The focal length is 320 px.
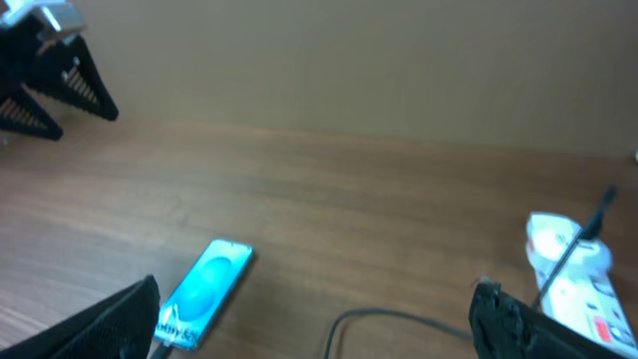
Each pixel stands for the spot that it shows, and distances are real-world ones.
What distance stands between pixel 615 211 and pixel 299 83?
55.9 cm

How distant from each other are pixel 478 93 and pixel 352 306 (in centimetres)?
43.0

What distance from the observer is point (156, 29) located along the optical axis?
27.59 inches

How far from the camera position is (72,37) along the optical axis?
11.48 inches

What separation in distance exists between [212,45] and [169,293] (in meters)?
0.509

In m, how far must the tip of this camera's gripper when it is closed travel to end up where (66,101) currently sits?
0.318

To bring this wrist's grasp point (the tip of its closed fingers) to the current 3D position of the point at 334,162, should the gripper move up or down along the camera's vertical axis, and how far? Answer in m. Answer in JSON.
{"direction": "up", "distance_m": 0.066}

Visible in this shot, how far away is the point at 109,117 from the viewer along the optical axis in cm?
32.5

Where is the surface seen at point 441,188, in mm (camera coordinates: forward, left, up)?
(525, -204, -17)

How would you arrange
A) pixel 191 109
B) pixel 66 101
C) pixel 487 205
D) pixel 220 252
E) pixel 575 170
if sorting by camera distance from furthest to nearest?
pixel 191 109 > pixel 575 170 > pixel 487 205 > pixel 220 252 > pixel 66 101

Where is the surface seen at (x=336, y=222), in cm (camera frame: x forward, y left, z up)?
(48.0, -3.1, -6.5)

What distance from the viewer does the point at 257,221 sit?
19.54 inches

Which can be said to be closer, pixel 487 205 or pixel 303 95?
pixel 487 205

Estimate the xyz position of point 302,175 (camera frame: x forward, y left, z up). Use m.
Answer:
(0.589, 0.024, 0.007)

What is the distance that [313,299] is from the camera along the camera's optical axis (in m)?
0.380

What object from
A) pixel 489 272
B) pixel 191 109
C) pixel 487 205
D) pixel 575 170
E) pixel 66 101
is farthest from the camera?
pixel 191 109

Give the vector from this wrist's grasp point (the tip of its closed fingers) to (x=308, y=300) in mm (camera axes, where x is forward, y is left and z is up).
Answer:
(284, 8, -108)

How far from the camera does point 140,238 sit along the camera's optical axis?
1.596ft

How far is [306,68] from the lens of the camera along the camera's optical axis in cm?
64.1

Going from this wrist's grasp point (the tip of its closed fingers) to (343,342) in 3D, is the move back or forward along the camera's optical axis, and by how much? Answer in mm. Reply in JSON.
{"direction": "forward", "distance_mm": 241}

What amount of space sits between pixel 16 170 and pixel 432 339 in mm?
868

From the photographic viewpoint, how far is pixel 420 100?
1.988 ft

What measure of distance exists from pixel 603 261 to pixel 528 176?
0.752 feet

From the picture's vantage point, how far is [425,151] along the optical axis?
0.617 meters

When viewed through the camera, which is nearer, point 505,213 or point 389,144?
point 505,213

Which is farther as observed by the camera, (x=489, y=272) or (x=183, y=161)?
(x=183, y=161)
